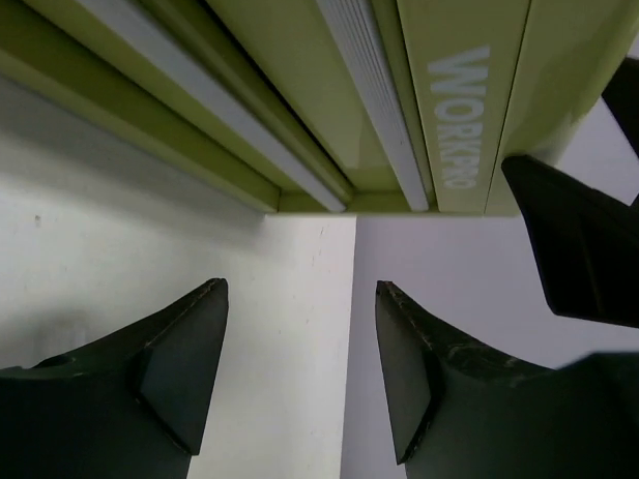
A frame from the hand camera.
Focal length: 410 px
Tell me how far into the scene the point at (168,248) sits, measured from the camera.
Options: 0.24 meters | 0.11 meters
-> 0.24 meters
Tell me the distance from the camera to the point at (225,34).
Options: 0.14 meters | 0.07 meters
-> 0.14 meters
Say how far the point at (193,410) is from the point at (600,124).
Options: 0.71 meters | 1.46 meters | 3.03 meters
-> 0.71 meters
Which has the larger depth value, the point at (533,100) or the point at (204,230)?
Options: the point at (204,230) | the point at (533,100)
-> the point at (204,230)
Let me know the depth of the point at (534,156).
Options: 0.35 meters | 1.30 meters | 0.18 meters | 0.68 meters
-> 0.18 meters
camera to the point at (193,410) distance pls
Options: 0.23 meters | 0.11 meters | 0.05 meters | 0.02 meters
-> 0.11 meters
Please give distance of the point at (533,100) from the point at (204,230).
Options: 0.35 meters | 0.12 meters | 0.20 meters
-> 0.20 meters
